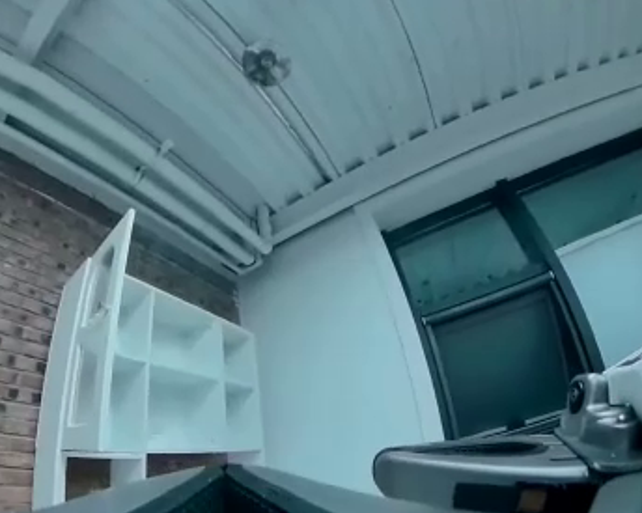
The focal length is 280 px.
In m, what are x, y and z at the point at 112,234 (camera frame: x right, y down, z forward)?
(-0.576, -0.097, 0.673)

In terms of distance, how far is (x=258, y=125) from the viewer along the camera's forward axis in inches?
62.42

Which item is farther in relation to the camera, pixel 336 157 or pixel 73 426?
pixel 336 157

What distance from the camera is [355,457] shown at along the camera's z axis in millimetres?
1204

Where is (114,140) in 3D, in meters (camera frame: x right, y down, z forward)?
(-0.809, -0.551, 0.991)

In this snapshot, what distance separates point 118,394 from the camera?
744 millimetres

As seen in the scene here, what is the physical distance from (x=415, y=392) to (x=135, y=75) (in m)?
2.024

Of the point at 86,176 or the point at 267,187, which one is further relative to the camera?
the point at 267,187

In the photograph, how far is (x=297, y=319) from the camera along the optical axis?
5.675 ft

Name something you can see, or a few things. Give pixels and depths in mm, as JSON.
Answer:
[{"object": "door", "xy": [107, 306], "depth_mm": 487}, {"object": "shelves", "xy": [174, 388], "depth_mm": 1046}]

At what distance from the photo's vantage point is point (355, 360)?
147.5cm

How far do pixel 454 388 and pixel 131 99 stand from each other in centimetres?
226.0

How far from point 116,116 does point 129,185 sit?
0.422 meters

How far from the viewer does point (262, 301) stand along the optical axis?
191.4 cm

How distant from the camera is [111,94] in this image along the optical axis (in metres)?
1.139

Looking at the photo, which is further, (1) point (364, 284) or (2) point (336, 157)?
(2) point (336, 157)

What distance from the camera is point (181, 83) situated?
4.127 feet

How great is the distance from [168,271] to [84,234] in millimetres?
538
